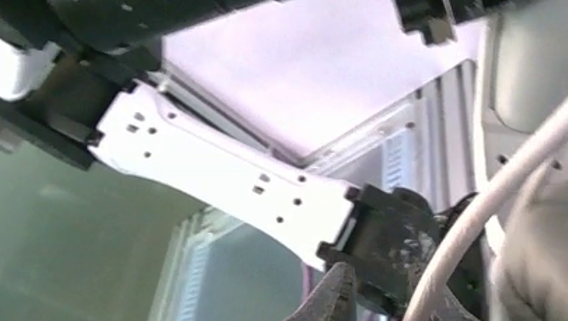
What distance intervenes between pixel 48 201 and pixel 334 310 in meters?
1.46

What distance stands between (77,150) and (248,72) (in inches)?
13.10

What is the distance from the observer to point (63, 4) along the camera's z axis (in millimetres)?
208

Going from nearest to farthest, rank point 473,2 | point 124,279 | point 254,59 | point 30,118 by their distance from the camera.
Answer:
point 473,2
point 30,118
point 254,59
point 124,279

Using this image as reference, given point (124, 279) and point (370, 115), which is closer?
point (370, 115)

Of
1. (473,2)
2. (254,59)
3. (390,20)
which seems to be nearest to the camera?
(473,2)

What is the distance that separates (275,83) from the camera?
0.77 m

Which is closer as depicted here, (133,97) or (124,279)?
(133,97)

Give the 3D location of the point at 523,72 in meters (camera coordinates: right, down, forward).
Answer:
(0.086, -0.032, 0.210)

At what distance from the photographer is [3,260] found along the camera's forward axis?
1.57 m

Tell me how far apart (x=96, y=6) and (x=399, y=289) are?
28.9 centimetres

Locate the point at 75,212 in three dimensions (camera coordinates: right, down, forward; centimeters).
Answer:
(-47.3, 12.3, 148.1)

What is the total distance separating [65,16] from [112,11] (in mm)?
15

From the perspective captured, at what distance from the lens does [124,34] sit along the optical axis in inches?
8.47

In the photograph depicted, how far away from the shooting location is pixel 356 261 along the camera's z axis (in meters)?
0.42

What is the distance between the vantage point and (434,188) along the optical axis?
0.62 metres

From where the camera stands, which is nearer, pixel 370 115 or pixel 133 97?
pixel 133 97

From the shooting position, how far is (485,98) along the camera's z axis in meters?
0.22

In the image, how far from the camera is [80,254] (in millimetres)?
1566

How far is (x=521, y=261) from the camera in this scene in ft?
0.42

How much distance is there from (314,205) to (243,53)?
1.157ft

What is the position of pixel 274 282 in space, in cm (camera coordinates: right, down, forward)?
(-1.0, 15.2, 75.3)

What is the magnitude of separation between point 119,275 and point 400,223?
1299 mm
